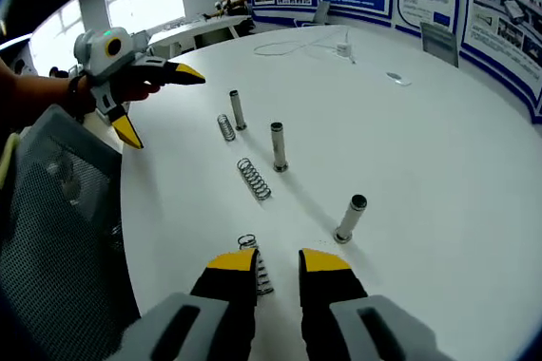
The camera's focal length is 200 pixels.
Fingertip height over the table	3.6 centimetres
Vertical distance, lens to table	16.9 centimetres
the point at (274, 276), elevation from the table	0.0 centimetres
